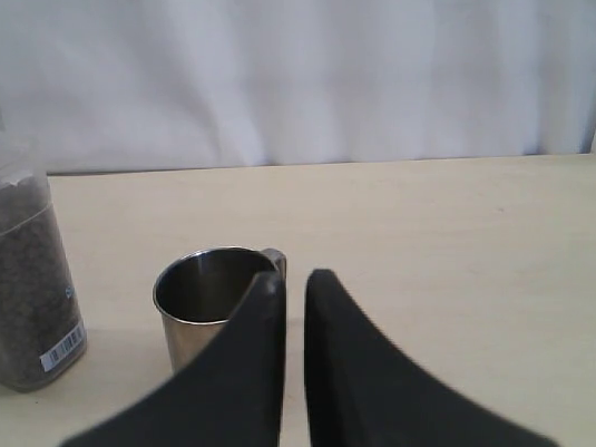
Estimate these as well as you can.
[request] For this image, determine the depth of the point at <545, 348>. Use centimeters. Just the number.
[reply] 40
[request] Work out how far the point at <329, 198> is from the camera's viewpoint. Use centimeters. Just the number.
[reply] 62
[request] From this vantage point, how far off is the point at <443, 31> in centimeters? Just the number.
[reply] 58
